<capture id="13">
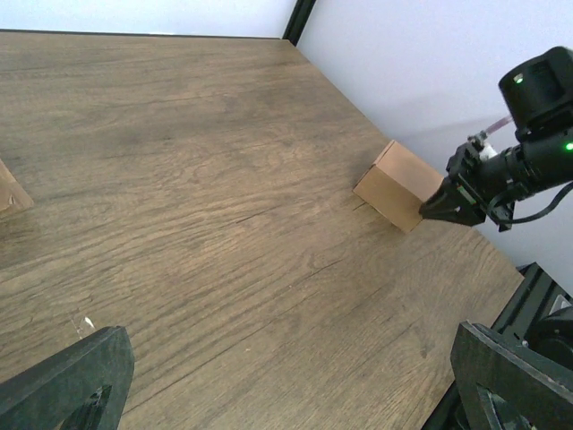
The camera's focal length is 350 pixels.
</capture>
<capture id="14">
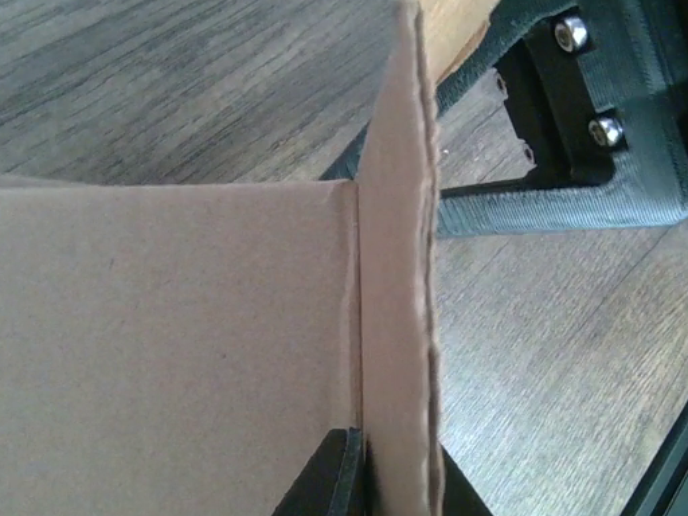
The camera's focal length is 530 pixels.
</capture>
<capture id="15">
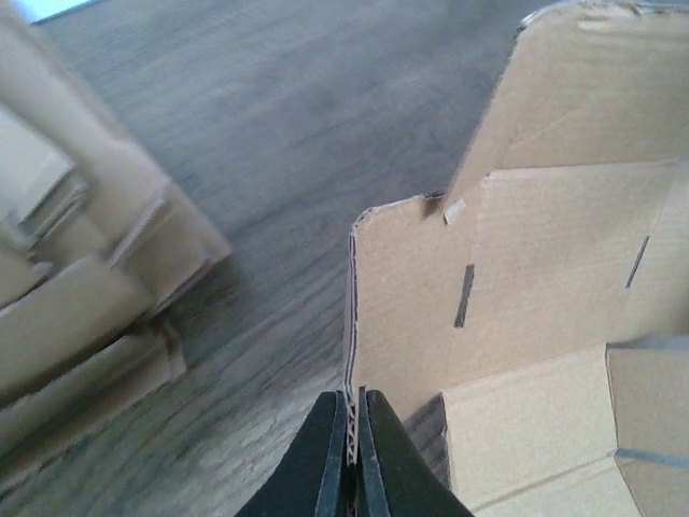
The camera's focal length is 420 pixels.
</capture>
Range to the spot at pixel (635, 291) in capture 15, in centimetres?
About 22 cm
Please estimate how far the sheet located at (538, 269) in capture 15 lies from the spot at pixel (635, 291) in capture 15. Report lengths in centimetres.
About 8 cm
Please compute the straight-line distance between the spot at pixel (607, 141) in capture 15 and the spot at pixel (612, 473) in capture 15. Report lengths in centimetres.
About 18 cm
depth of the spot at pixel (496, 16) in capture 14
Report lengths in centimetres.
About 10 cm
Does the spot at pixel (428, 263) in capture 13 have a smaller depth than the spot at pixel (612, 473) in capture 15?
No
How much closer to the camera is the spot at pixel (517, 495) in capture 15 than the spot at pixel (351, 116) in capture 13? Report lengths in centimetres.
51 cm
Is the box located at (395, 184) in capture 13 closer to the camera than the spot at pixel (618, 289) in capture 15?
No
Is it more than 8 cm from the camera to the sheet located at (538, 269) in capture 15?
Yes
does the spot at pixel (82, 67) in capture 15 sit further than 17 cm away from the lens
Yes
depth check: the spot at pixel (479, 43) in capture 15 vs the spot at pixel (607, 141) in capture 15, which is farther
The spot at pixel (479, 43) in capture 15
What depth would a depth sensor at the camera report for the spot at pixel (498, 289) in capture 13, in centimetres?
About 55 cm
